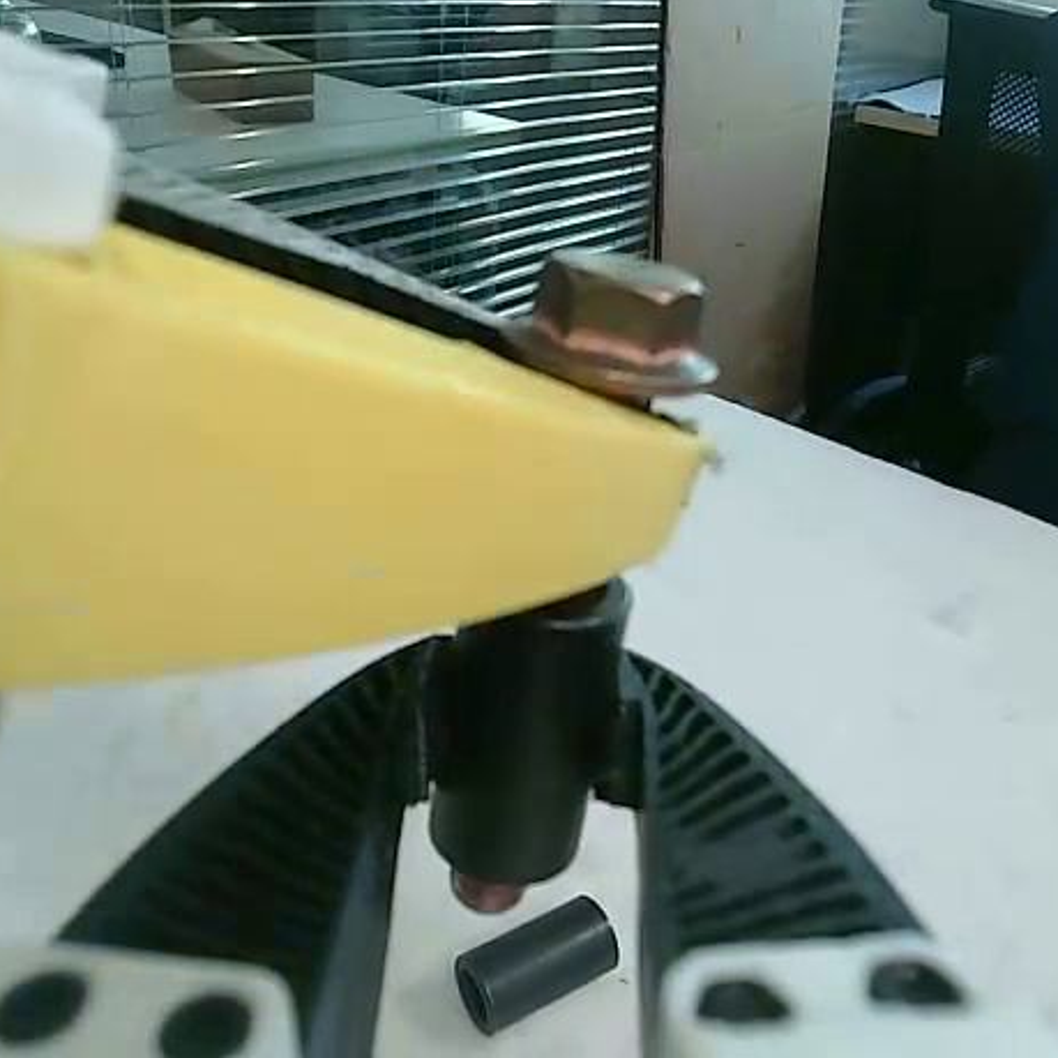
Measured along its longest side, the spare sleeve is about 0.038 metres.
Along the camera's viewing axis, the spare sleeve is 0.234 metres out.
